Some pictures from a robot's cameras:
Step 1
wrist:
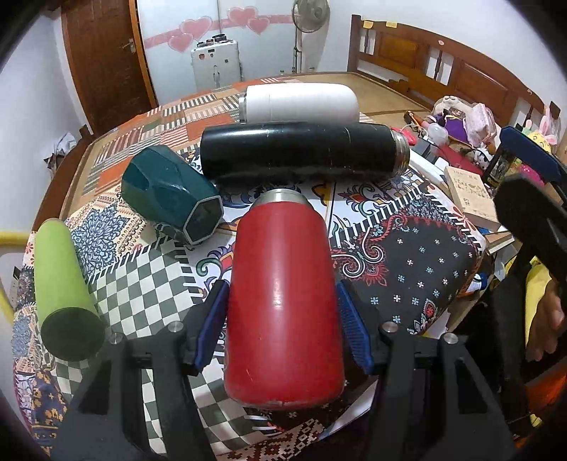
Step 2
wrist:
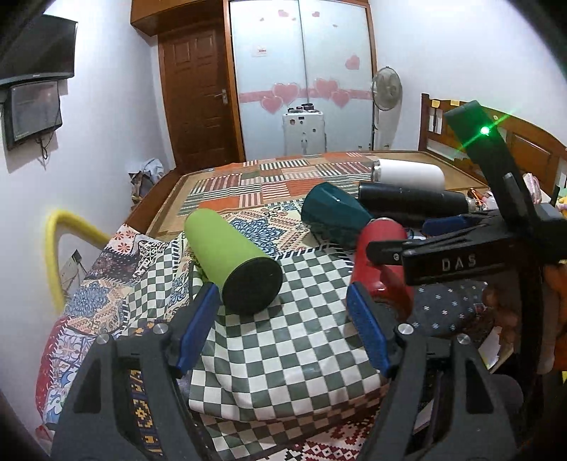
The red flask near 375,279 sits 15.1 centimeters from the camera.
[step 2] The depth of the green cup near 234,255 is 19.0 centimeters.
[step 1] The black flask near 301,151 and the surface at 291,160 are 1.2 centimeters apart.
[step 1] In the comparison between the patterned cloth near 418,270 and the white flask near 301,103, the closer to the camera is the patterned cloth.
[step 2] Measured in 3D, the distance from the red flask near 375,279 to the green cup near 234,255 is 12.0 centimeters.
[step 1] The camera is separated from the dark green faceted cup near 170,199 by 14.6 centimeters.
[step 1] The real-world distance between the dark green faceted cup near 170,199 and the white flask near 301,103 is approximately 16.6 centimeters.
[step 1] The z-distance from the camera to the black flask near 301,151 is 18.5 centimeters.
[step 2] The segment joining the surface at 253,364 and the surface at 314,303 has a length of 8.8 centimeters.
